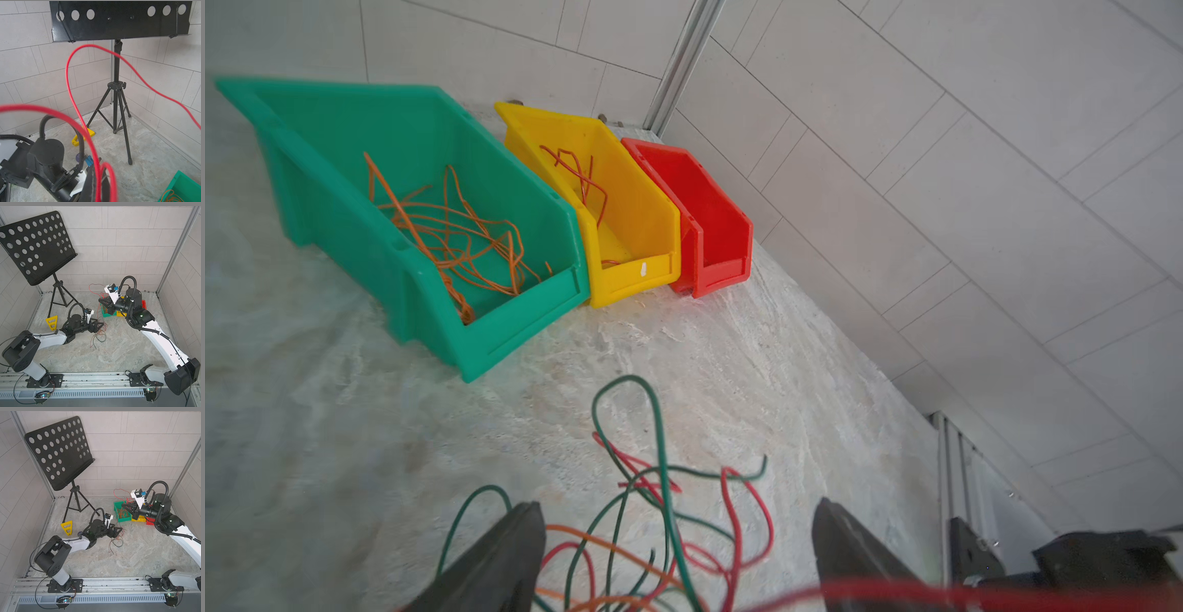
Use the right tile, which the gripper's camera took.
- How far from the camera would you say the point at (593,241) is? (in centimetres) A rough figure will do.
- 26 centimetres
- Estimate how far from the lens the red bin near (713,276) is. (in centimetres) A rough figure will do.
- 38 centimetres
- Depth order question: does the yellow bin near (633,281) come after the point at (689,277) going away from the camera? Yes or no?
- no
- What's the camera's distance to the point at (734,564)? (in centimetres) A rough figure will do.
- 24 centimetres
